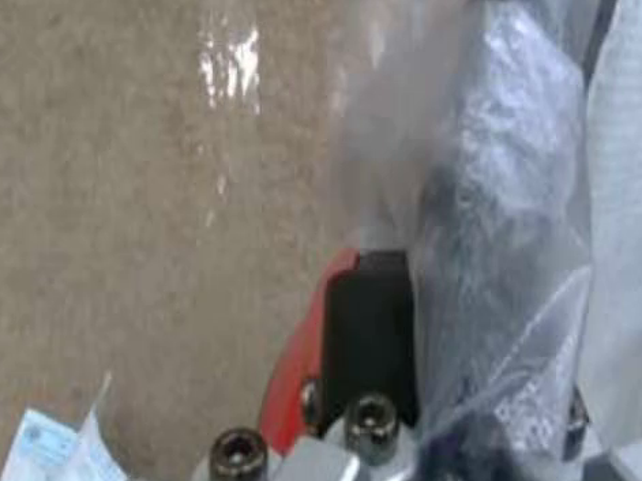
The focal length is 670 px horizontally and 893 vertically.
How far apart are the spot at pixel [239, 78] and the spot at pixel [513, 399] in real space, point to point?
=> 41.6 cm
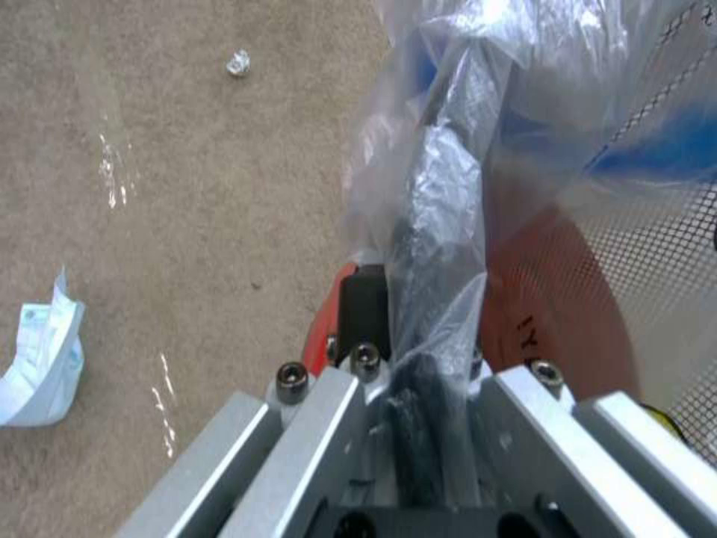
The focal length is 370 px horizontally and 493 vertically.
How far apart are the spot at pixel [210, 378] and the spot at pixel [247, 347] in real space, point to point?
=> 4.8 cm
